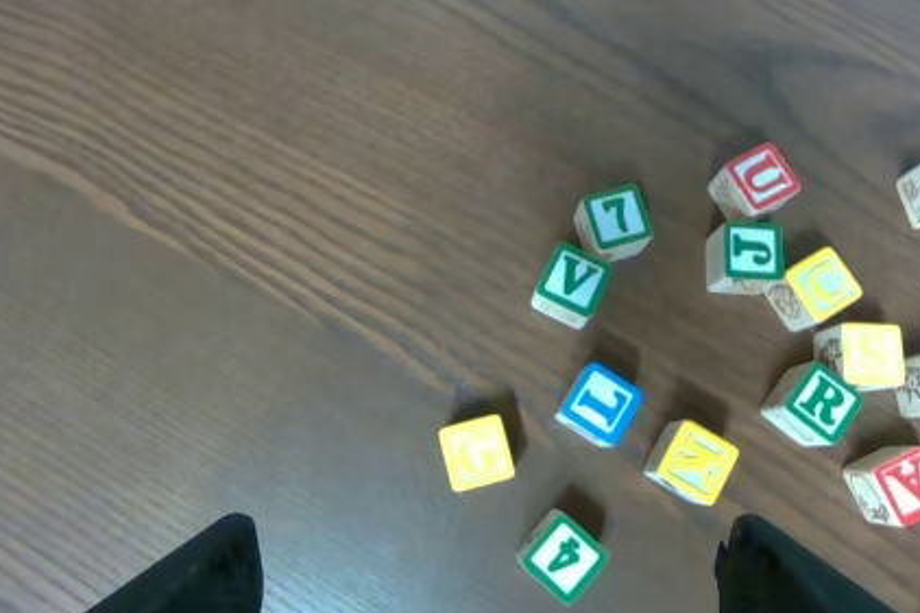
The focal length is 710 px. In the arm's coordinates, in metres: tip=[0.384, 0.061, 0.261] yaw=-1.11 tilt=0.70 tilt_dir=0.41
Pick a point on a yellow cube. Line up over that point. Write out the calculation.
Yellow cube: pixel (476, 454)
Where the gripper would land: (457, 501)
Offset right in the picture ≈ 0.008 m
Offset up in the picture ≈ 0.022 m
Picture right, in the arm's axes = (cos(yaw), sin(yaw)) = (cos(-1.11), sin(-1.11)) = (0.445, -0.896)
Picture up, in the arm's axes = (-sin(yaw), cos(yaw)) = (0.896, 0.445)
Move = offset right * picture right + offset up * picture up = 0.008 * (0.445, -0.896) + 0.022 * (0.896, 0.445) = (0.023, 0.003) m
Target = tip + move = (0.384, 0.061) + (0.023, 0.003) = (0.407, 0.064) m
Distance to move = sqrt(0.023^2 + 0.003^2) = 0.023 m
Lined up to begin with (within 0.02 m)? 0.023 >= 0.02, so no
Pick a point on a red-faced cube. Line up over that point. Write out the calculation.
Red-faced cube: pixel (894, 478)
Where the gripper would land: (457, 501)
Offset right in the picture ≈ 0.206 m
Offset up in the picture ≈ 0.012 m
Picture right, in the arm's axes = (cos(yaw), sin(yaw)) = (cos(-1.11), sin(-1.11)) = (0.445, -0.896)
Picture up, in the arm's axes = (-sin(yaw), cos(yaw)) = (0.896, 0.445)
Move = offset right * picture right + offset up * picture up = 0.206 * (0.445, -0.896) + 0.012 * (0.896, 0.445) = (0.102, -0.179) m
Target = tip + move = (0.384, 0.061) + (0.102, -0.179) = (0.486, -0.118) m
Distance to move = sqrt(0.102^2 + (-0.179)^2) = 0.206 m
Lined up to begin with (within 0.02 m)? 0.206 >= 0.02, so no
